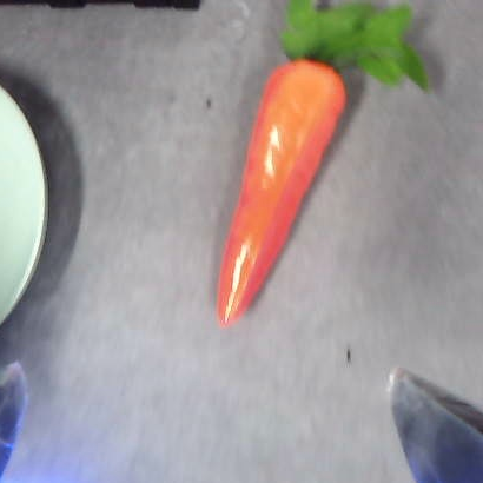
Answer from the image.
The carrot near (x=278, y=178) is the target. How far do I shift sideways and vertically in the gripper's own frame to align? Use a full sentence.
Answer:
Aligning the claw with the carrot near (x=278, y=178) in the gripper's frame takes 3.5 centimetres right and 2.3 centimetres up.
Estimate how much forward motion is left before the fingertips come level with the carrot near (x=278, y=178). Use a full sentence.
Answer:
The gripper's remaining advance to be level with the carrot near (x=278, y=178) is 15.6 centimetres.
